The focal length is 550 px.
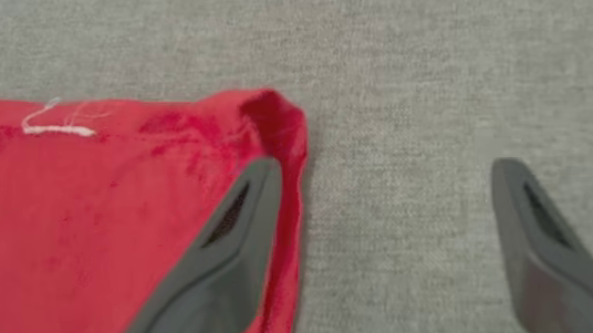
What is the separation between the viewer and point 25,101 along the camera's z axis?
194mm

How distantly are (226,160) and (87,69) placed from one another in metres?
0.073

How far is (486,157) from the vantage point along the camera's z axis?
0.134 m

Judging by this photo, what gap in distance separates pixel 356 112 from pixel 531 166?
0.163 feet

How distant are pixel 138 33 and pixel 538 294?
160 millimetres

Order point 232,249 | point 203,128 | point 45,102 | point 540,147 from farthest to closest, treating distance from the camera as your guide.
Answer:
point 45,102 → point 203,128 → point 540,147 → point 232,249

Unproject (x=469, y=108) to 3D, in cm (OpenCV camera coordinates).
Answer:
(4.7, -1.6, 14.2)

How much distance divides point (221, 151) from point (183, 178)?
0.041ft

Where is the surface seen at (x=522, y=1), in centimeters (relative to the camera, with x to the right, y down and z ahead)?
(6.8, -5.0, 15.4)

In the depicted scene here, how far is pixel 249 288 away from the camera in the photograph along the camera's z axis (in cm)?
8.6

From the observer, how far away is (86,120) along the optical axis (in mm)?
175

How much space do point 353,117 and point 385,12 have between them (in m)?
0.039

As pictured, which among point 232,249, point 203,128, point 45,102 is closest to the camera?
point 232,249

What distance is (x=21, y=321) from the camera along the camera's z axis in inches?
5.93

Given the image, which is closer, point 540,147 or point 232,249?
point 232,249

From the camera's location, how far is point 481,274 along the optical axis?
0.400ft

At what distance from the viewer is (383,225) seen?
134 mm

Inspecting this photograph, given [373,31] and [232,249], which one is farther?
[373,31]

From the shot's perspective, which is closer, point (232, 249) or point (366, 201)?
point (232, 249)

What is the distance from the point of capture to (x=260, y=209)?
0.308ft

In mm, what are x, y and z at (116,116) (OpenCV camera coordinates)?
(-53, -15, 171)

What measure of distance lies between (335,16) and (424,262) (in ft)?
0.282

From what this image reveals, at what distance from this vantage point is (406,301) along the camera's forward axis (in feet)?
0.409
